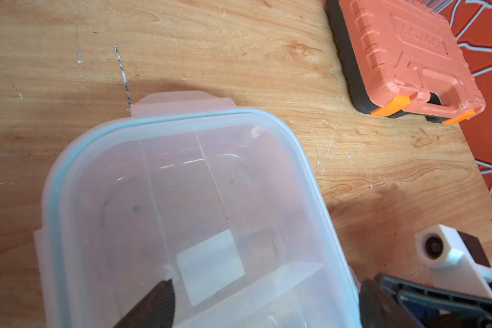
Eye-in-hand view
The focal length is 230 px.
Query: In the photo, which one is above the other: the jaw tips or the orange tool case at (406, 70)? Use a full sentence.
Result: In the photo, the orange tool case at (406, 70) is above the jaw tips.
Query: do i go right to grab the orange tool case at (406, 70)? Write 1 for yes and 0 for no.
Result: 1
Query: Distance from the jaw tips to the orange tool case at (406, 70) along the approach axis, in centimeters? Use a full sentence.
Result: The fingertips would come level with the orange tool case at (406, 70) after a forward move of 24.8 cm.
